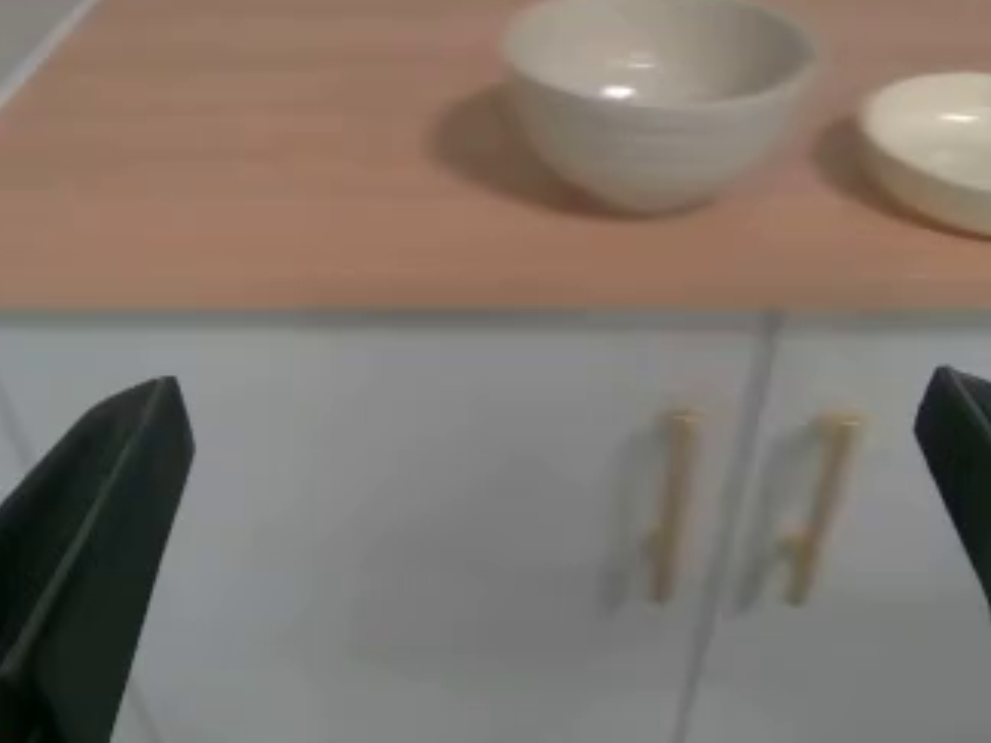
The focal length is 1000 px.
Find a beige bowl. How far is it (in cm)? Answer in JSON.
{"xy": [662, 71], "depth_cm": 50.5}
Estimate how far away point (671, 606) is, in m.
0.614
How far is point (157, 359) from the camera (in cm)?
46.5
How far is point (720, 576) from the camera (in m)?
0.591
